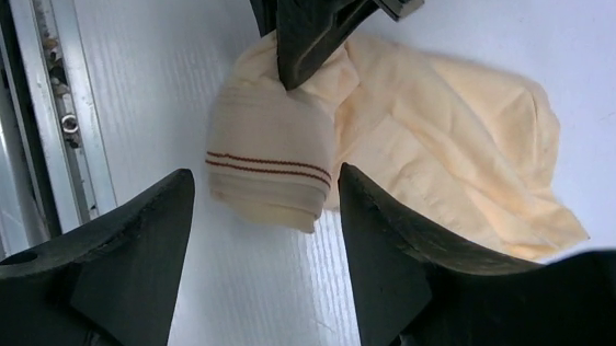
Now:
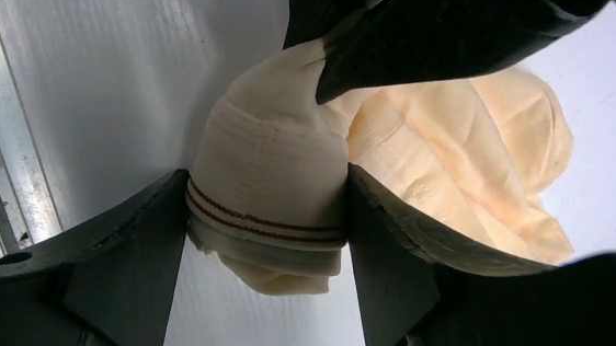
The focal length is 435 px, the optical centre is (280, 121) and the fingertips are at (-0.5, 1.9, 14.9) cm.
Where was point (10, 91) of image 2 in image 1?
[90, 99]
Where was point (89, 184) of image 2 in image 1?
[137, 170]
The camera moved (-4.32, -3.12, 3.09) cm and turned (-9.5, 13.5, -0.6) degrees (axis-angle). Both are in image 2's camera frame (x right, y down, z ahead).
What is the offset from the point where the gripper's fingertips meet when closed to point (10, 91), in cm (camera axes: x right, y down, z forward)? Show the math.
Match in image 1: (90, 99)
Lens distortion: small
Corrected for the turn = (90, 99) rotated by (9.5, -13.5, 0.6) degrees = (-56, 13)
Shift in y = 13 − 91 = -78 px
Pixels from centre = 13 − 121 = -108 px
Depth = (focal length × move down − pixels from centre × move ahead) ÷ shift = (435 × (-3.12) − (-108) × 3.09) ÷ (-78) = (-1357.2 − (-333.72)) ÷ (-78) = -1023.48 ÷ (-78) = 13.1 cm
Right of the camera = (x − centre x) × depth ÷ focal length = (10 − 280) × 13.1 ÷ 435 = -8.1 cm
Down from the camera = (y − centre y) × depth ÷ focal length = (91 − 121) × 13.1 ÷ 435 = -0.9 cm
From the fingertips = (right, down, depth) − fingertips = (-8.1, -0.9, 13.1) − (-0.5, 1.9, 14.9) = (-7.6, -2.8, -1.8) cm
Between the fingers? no
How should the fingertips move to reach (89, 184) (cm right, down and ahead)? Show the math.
Match in image 1: (137, 170)
Lens distortion: small
Corrected for the turn = (137, 170) rotated by (9.5, -13.5, 0.6) degrees = (12, 97)
Shift in y = 97 − 184 = -87 px
Pixels from centre = 97 − 121 = -24 px
Depth = (focal length × move down − pixels from centre × move ahead) ÷ shift = (435 × (-3.12) − (-24) × 3.09) ÷ (-87) = (-1357.2 − (-74.16)) ÷ (-87) = -1283.04 ÷ (-87) = 14.7 cm
Right of the camera = (x − centre x) × depth ÷ focal length = (89 − 280) × 14.7 ÷ 435 = -6.5 cm
Down from the camera = (y − centre y) × depth ÷ focal length = (184 − 121) × 14.7 ÷ 435 = 2.1 cm
From the fingertips = (right, down, depth) − fingertips = (-6.5, 2.1, 14.7) − (-0.5, 1.9, 14.9) = (-6.0, 0.2, -0.2) cm
Between the fingers? no
